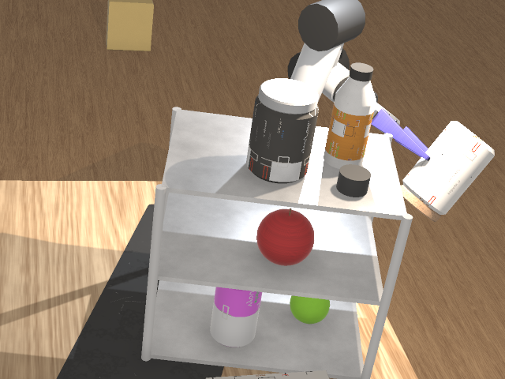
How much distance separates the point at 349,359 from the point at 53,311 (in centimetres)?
44.3

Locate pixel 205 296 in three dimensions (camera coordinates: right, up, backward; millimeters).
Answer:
(-73, -166, -1399)

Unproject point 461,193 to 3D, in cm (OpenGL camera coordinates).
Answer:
(33.1, -0.6, -142.3)

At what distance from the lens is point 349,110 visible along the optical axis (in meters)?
1.180

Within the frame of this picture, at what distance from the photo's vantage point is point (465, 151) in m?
1.390

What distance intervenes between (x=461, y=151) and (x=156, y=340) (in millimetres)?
547

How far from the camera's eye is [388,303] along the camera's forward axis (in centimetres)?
120.9

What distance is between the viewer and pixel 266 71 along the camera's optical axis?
376.3cm

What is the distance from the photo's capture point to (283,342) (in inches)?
52.40

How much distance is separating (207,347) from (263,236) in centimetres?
19.7

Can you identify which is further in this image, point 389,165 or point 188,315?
point 188,315

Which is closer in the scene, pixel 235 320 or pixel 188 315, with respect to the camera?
pixel 235 320

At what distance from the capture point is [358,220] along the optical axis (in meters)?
1.381

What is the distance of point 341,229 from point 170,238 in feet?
0.862

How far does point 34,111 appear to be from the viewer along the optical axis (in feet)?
10.509

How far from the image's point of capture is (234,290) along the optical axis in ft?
4.090

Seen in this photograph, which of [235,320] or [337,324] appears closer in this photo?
[235,320]
